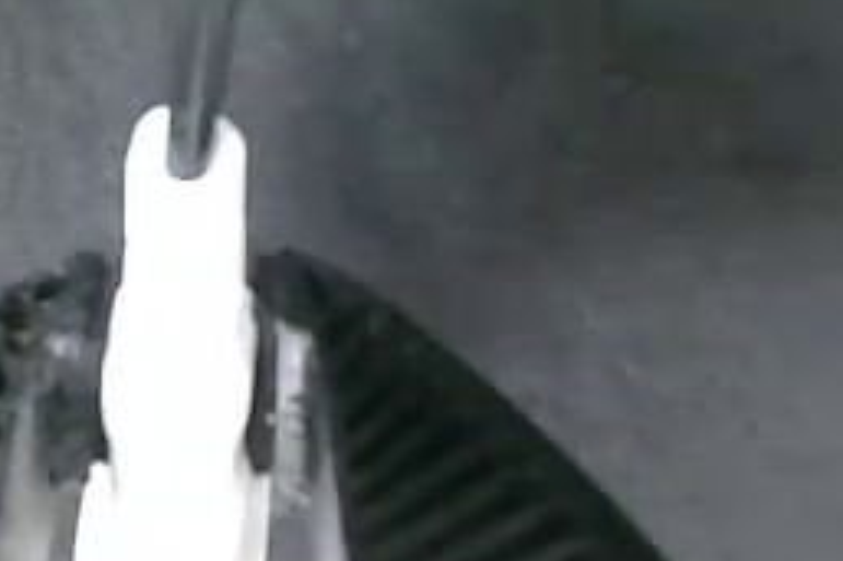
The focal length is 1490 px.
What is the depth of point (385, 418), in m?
0.109
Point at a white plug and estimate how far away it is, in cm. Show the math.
Pixel: (172, 542)
Opposite edges: (103, 377), (254, 377)
Apparent size = 254 - 103 = 151 px
Physical size ≈ 1.2 cm
Depth = focal length × physical size / apparent size = 1490 × 1.2 / 151 = 11.8 cm
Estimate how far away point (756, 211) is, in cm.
13.6
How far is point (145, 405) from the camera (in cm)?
11.7
